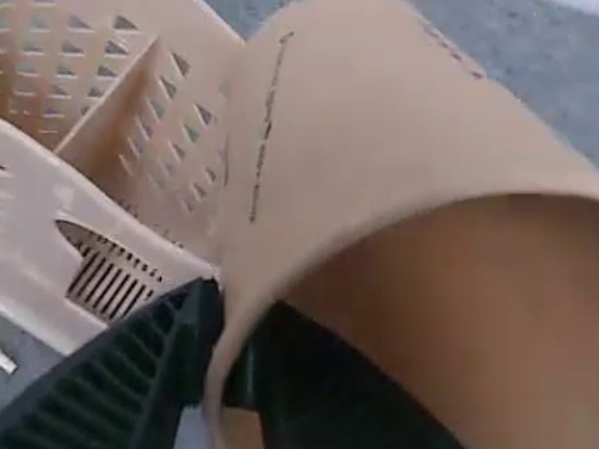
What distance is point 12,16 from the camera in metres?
0.290

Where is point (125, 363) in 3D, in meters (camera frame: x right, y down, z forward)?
(-0.024, 0.019, 0.106)

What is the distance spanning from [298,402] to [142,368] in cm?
2.3

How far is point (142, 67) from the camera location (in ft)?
0.947

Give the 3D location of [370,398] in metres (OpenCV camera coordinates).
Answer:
(0.009, 0.022, 0.101)

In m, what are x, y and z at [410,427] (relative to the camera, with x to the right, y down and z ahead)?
(0.013, 0.024, 0.096)

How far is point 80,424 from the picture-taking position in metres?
0.095

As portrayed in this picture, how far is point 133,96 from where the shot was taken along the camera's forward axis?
1.006 feet

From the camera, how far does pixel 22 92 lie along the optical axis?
33.1 centimetres

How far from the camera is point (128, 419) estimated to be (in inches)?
3.85

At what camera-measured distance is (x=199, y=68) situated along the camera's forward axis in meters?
0.277

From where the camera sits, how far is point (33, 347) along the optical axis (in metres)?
0.333

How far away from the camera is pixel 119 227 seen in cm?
21.8

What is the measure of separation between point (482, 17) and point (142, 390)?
47.7cm
